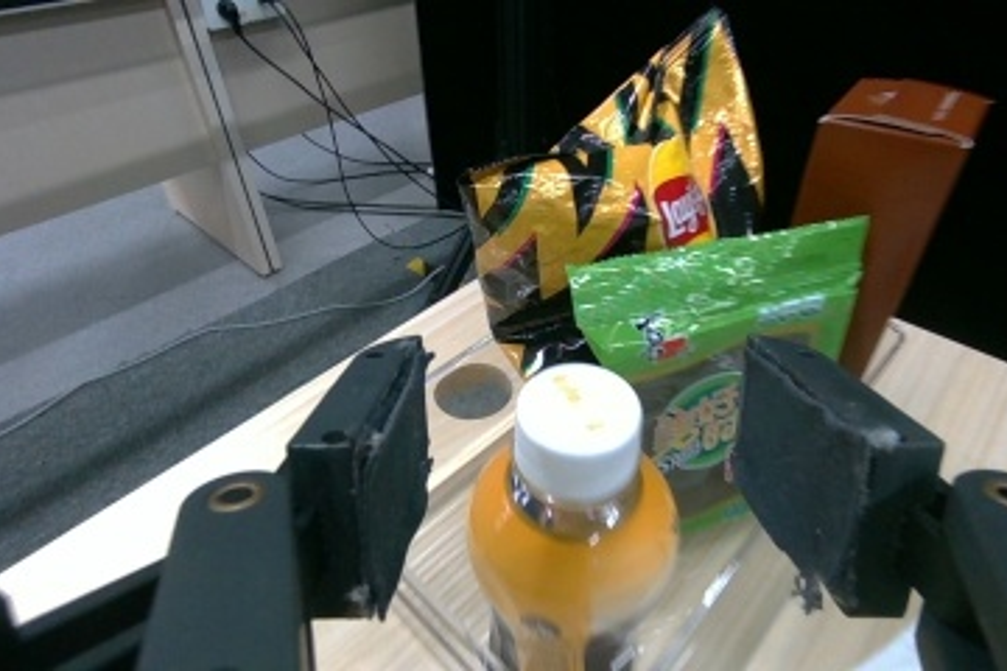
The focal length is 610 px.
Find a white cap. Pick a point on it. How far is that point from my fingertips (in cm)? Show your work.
Where the fingertips would meet: pixel (586, 376), depth ≈ 11.4 cm
White cap: pixel (577, 426), depth ≈ 12.7 cm
Forward = object depth - fingertip depth = 12.7 - 11.4 = 1.3 cm
Right of the fingertips ≈ -0.1 cm
Down from the fingertips ≈ 1.1 cm
Total distance = √(forward² + right² + down²) = √(1.3² + (-0.1)² + 1.1²) = 1.7 cm
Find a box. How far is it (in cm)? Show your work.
Pixel: (899, 130)
Edges: (803, 183), (926, 238)
Size in the image = √((926 - 803)² + (238 - 183)²) = 135 px
True size ≈ 4.9 cm
Depth = focal length × true size / size in the image = 610 × 4.9 / 135 = 22.1 cm
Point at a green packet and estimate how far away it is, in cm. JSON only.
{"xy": [672, 306], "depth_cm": 21.8}
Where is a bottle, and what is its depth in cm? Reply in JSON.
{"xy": [572, 515], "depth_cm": 14.4}
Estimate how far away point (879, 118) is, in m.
0.218
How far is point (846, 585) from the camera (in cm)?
7.4
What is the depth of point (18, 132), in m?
1.044
